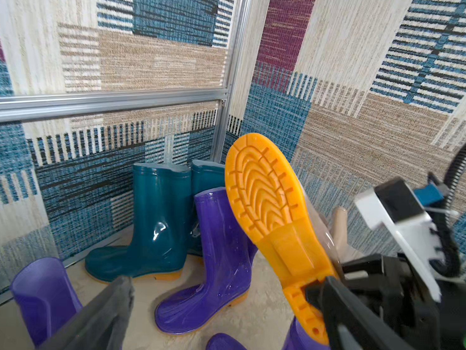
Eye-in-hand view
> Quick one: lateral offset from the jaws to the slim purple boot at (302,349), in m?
0.087m right or so.
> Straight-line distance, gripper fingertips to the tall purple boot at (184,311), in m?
0.441m away.
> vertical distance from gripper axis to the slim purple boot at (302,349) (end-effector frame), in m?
That's 0.202m down, gripper frame.
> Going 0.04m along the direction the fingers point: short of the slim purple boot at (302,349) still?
Yes
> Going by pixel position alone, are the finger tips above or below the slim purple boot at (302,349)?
In the photo, the finger tips are above the slim purple boot at (302,349).
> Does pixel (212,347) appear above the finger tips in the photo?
No.
